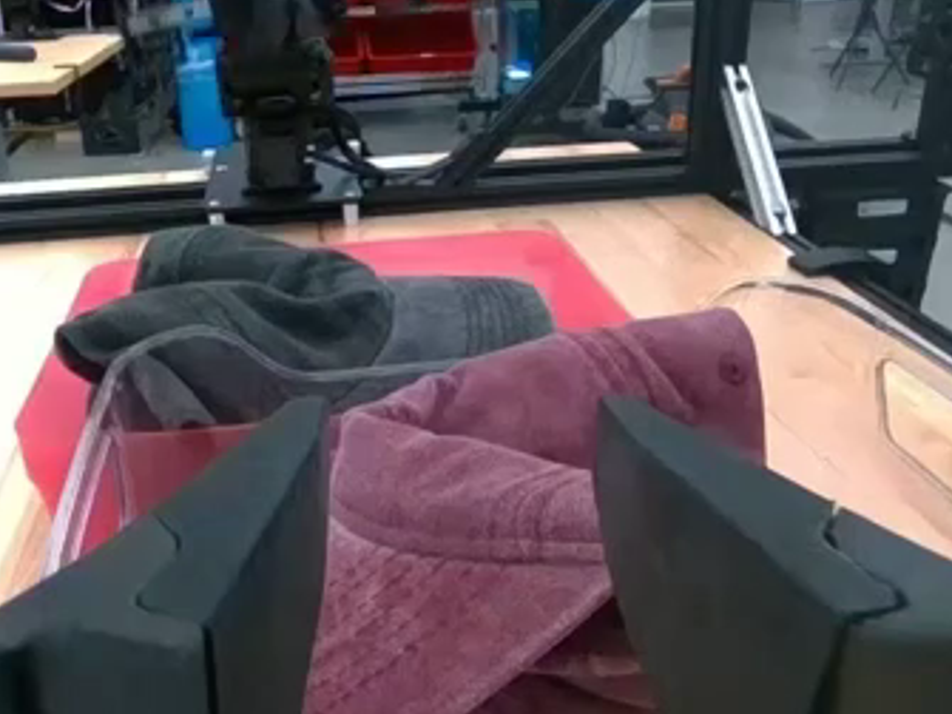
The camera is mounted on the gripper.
Input: From this vantage point, how far off is the hat at [322, 291]? In mm, please. No need to be exact. Answer in a sentence.
Output: The camera is 398 millimetres from the hat at [322, 291].
Input: The gripper must shift which way to line up with the hat at [322, 291], left or right? Tell me briefly.
Output: Left, no doubt.
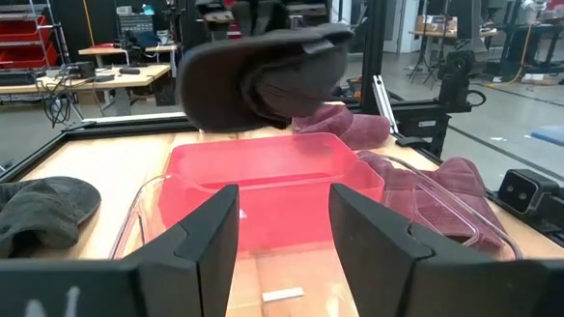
Input: From this vantage point, how far off is the dark hat at [26, 215]? In mm, please. No need to be exact. Answer in a sentence.
Output: The camera is 322 millimetres from the dark hat at [26, 215].
Input: The gripper must shift which way to line up with the dark hat at [26, 215], left or right? Tell me briefly.
Output: Left, no doubt.
